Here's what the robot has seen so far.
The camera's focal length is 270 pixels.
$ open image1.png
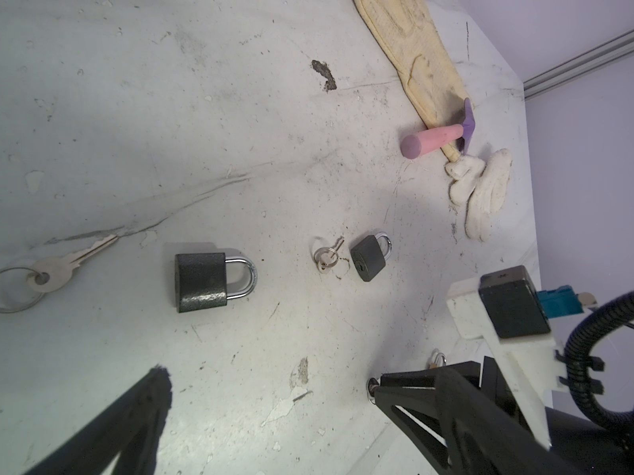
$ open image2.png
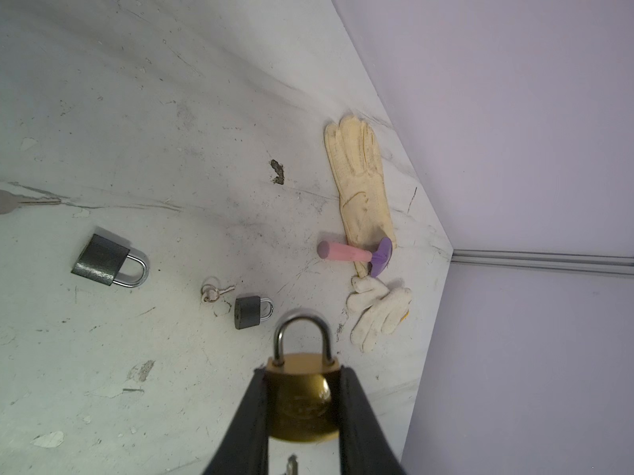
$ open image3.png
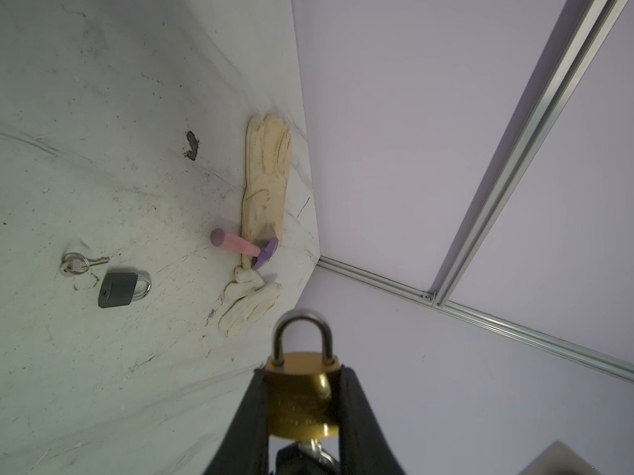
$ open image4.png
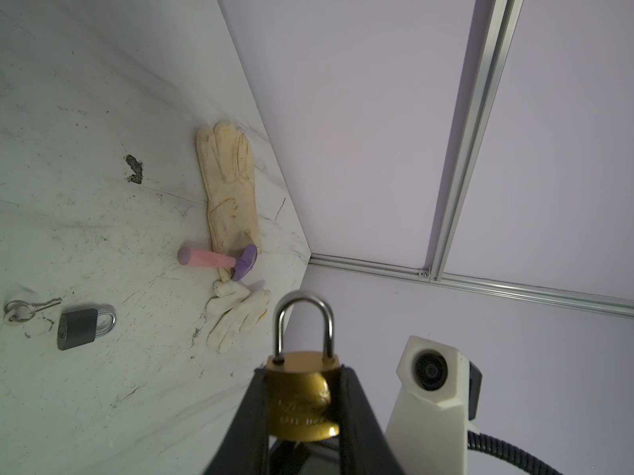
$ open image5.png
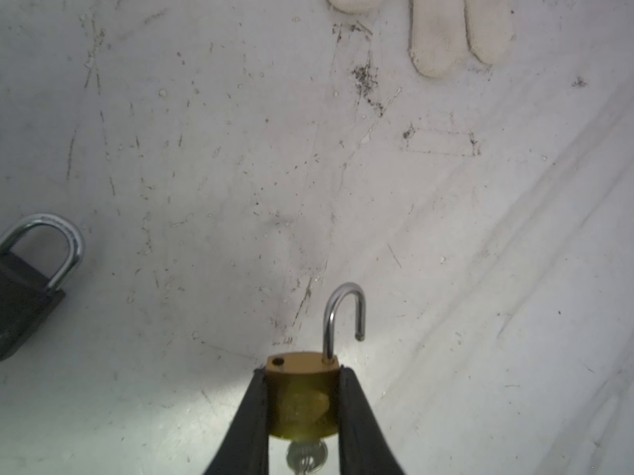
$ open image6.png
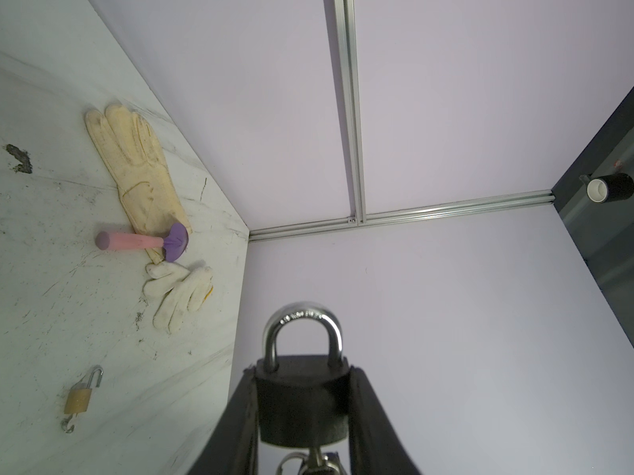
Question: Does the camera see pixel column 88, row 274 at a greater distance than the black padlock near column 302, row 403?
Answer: Yep

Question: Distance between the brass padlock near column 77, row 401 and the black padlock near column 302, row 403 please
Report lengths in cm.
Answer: In the real scene, the brass padlock near column 77, row 401 and the black padlock near column 302, row 403 are separated by 39 centimetres, point to point.

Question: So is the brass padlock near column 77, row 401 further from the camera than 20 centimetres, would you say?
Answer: Yep

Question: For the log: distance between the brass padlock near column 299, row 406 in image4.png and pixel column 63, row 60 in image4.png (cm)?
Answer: In the real scene, the brass padlock near column 299, row 406 in image4.png and pixel column 63, row 60 in image4.png are separated by 33 centimetres, point to point.

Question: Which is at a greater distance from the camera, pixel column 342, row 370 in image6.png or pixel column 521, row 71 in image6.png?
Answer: When pixel column 342, row 370 in image6.png and pixel column 521, row 71 in image6.png are compared by camera distance, the farther is pixel column 521, row 71 in image6.png.

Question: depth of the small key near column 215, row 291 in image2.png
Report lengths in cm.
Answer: The distance between the lens and the small key near column 215, row 291 in image2.png is 29 centimetres.

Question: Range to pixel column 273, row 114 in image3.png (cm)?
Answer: Measured from the camera, pixel column 273, row 114 in image3.png is 44 centimetres away.

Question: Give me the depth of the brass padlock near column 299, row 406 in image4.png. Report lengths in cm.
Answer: The distance between the lens and the brass padlock near column 299, row 406 in image4.png is 8 centimetres.

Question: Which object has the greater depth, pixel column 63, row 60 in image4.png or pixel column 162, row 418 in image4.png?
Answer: Of pixel column 63, row 60 in image4.png and pixel column 162, row 418 in image4.png, the one sitting further away is pixel column 162, row 418 in image4.png.

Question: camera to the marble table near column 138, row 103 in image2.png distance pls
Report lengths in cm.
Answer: The marble table near column 138, row 103 in image2.png lies at roughly 23 centimetres from the camera.

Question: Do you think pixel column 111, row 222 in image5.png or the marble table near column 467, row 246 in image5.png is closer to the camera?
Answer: Checking pixel column 111, row 222 in image5.png against the marble table near column 467, row 246 in image5.png, the one with less depth is pixel column 111, row 222 in image5.png.

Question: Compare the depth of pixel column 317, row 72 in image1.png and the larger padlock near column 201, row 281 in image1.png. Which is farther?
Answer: Between the larger padlock near column 201, row 281 in image1.png and pixel column 317, row 72 in image1.png, the one that lies farther from the camera is pixel column 317, row 72 in image1.png.

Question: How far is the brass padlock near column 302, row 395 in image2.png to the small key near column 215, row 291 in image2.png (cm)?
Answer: The distance separating the brass padlock near column 302, row 395 in image2.png and the small key near column 215, row 291 in image2.png is roughly 23 centimetres.

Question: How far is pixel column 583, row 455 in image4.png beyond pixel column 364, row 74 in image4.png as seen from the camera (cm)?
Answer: Along the viewing axis, pixel column 583, row 455 in image4.png lies beyond pixel column 364, row 74 in image4.png by 13 centimetres.

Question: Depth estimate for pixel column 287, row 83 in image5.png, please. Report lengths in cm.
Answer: Pixel column 287, row 83 in image5.png has a depth from the camera of 13 centimetres.

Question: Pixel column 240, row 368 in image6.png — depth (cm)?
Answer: Relative to the camera, pixel column 240, row 368 in image6.png sits at a depth of 76 centimetres.

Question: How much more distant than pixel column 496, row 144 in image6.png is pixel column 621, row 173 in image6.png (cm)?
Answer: The depth offset of pixel column 621, row 173 in image6.png relative to pixel column 496, row 144 in image6.png is 113 centimetres.

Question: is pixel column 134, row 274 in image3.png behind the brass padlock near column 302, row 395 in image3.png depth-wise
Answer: Yep

